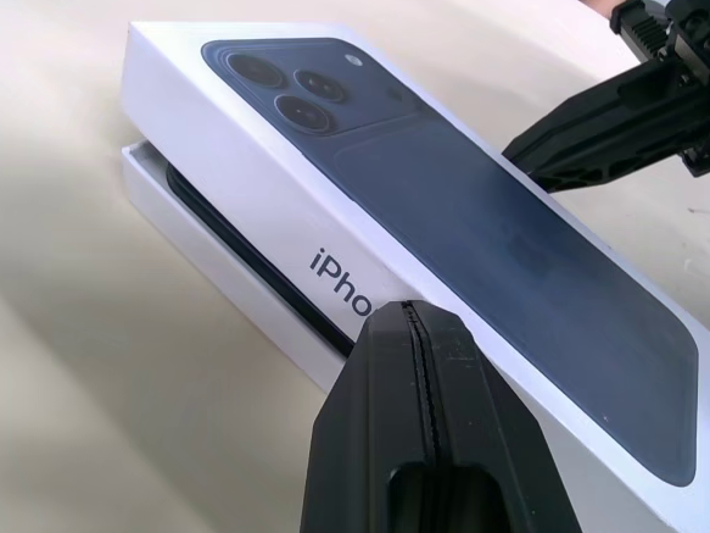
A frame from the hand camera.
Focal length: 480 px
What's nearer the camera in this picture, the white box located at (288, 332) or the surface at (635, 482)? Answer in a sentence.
That would be the surface at (635, 482).
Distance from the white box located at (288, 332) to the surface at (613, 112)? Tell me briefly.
5.1 inches
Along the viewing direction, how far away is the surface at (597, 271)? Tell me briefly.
5.5 inches.
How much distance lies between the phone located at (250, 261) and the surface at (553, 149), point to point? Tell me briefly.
4.5 inches
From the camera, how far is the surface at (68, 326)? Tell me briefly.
Depth: 4.5 inches.
